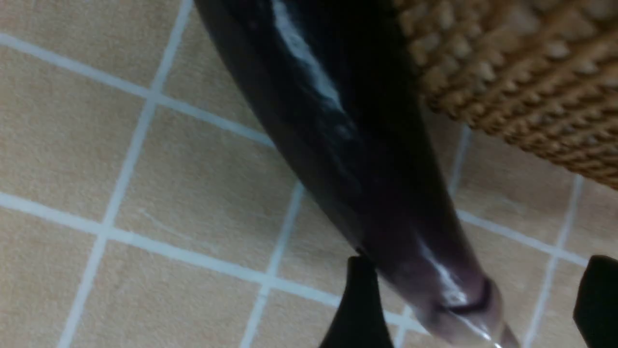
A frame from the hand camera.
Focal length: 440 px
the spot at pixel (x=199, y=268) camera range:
13.3 centimeters
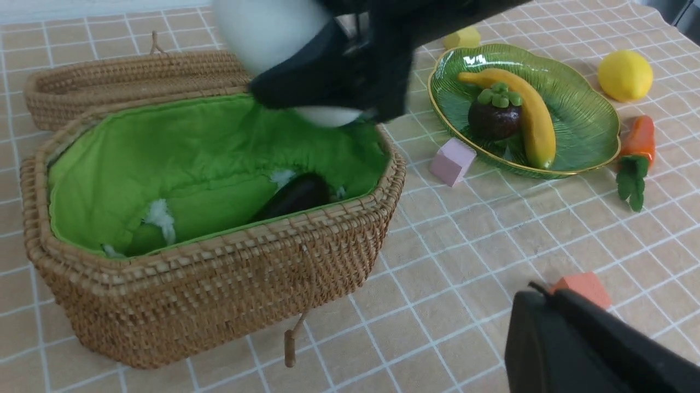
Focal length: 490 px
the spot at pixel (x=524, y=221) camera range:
56.2 centimeters
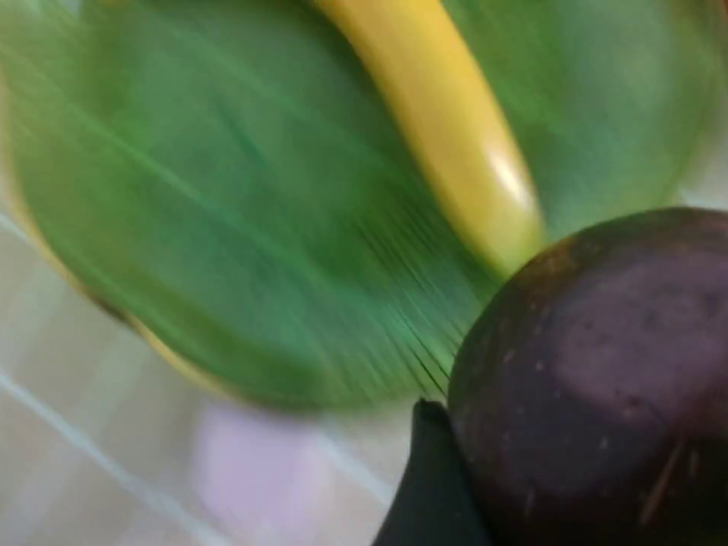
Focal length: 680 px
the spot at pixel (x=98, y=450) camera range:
25.8 centimeters
